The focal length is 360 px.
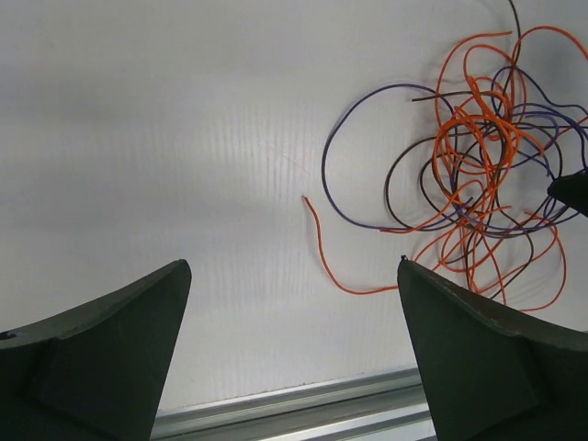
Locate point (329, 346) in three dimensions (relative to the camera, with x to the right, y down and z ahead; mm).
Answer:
(34, 87, 276)

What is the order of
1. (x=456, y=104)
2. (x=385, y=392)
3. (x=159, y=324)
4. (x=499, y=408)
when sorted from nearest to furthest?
(x=499, y=408) < (x=159, y=324) < (x=456, y=104) < (x=385, y=392)

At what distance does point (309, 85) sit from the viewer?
0.749ft

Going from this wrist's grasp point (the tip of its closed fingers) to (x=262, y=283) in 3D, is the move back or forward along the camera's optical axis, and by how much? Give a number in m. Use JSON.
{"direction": "forward", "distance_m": 0.100}

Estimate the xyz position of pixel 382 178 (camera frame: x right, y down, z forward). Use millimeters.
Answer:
(70, -40, 258)

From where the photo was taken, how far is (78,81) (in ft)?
0.634

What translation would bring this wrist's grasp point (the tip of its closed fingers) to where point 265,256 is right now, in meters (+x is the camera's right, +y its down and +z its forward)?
(-0.012, -0.002, 0.096)

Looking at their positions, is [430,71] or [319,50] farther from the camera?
[430,71]

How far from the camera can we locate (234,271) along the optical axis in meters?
0.242

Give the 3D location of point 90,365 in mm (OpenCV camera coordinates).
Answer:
(-43, 29, 80)

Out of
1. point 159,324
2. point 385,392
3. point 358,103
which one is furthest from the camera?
point 385,392

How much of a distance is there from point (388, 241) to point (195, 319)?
150mm

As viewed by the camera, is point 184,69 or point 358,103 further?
point 358,103

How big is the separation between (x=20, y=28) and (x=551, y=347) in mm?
250

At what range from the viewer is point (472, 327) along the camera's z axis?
0.085m

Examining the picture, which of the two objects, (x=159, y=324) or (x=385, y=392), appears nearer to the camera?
(x=159, y=324)

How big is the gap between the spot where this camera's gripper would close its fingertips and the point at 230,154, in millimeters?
105

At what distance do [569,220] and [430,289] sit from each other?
0.996ft

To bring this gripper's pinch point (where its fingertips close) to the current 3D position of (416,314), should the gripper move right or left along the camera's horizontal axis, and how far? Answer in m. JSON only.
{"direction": "right", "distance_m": 0.048}

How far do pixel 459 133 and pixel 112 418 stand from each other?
278 millimetres

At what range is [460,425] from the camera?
0.092 meters

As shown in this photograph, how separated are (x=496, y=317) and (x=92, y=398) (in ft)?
0.314

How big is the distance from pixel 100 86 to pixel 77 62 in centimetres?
1.6

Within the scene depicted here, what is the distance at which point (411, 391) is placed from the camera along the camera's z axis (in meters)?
0.311

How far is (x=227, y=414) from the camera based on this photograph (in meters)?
0.264

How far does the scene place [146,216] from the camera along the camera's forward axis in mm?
219

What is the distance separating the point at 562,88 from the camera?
0.934 feet
